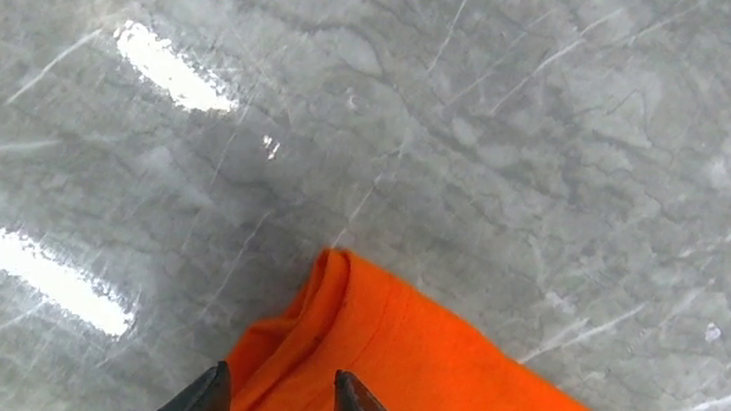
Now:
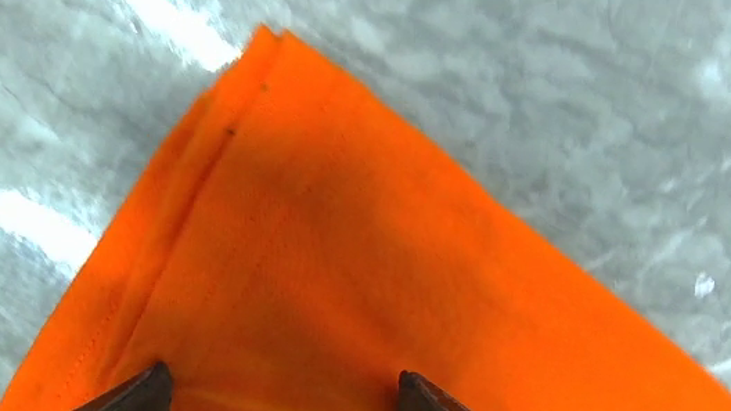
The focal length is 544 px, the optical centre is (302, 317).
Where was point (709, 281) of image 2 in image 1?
[716, 329]
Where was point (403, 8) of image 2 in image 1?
[492, 112]
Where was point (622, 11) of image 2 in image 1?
[654, 119]
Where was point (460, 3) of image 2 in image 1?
[535, 109]
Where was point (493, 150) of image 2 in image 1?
[554, 222]
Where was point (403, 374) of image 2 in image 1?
moved
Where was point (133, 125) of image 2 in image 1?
[275, 195]
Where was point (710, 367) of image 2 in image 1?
[717, 400]
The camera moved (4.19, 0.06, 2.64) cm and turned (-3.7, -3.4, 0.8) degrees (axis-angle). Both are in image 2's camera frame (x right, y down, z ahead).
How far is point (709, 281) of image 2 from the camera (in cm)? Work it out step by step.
In image 1: (716, 329)
Lens distortion: small
With the camera's turn undone = (716, 329) rotated by (3.7, 3.4, -0.8) degrees = (770, 287)
Disparity in x = 770 - 709 = 61 px
Pixels from centre = 770 - 302 = 468 px
Depth = (focal length × move right - pixels from centre × move ahead) / disparity = (544 × 4.19 - 468 × 2.64) / 61 = (2279.36 - 1235.52) / 61 = 1043.84 / 61 = 17.1 cm
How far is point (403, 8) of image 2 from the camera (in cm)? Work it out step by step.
In image 1: (492, 112)
Lens distortion: small
With the camera's turn undone = (492, 112) rotated by (3.7, 3.4, -0.8) degrees = (532, 62)
Disparity in x = 532 - 403 = 129 px
Pixels from centre = 532 - 302 = 230 px
Depth = (focal length × move right - pixels from centre × move ahead) / disparity = (544 × 4.19 - 230 × 2.64) / 129 = (2279.36 - 607.2) / 129 = 1672.16 / 129 = 13.0 cm
